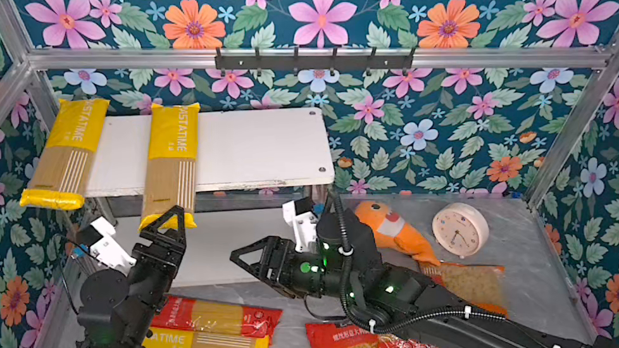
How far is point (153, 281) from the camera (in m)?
0.648
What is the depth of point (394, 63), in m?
0.940
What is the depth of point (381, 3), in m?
0.877
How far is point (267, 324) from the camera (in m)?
0.961
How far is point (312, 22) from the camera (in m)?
0.901
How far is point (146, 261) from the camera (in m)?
0.653
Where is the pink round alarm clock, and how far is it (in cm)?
(459, 229), 106.5 cm
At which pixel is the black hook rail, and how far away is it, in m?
(258, 63), 0.935 m
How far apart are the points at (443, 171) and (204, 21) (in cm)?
69.1
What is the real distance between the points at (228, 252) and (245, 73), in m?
0.477
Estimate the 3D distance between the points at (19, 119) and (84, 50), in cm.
20.2
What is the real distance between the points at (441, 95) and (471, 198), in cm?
33.9
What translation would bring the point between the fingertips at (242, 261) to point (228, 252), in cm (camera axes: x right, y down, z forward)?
-1.8, -1.5, -2.8
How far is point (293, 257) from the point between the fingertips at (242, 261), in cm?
10.4
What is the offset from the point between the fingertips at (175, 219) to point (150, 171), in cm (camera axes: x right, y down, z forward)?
-5.1, -8.2, 4.0
